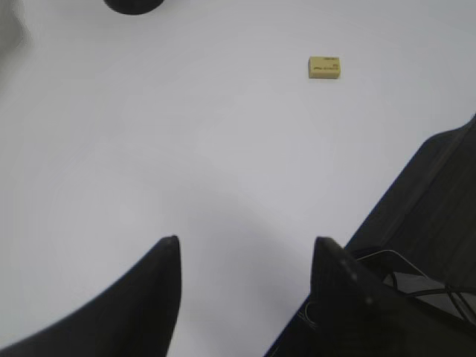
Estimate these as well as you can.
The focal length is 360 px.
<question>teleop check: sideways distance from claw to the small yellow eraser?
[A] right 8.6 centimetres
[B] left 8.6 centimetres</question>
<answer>A</answer>
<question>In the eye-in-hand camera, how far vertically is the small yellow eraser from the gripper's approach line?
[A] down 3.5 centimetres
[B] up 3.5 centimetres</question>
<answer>B</answer>
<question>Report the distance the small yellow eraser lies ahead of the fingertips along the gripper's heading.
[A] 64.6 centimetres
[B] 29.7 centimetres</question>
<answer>B</answer>
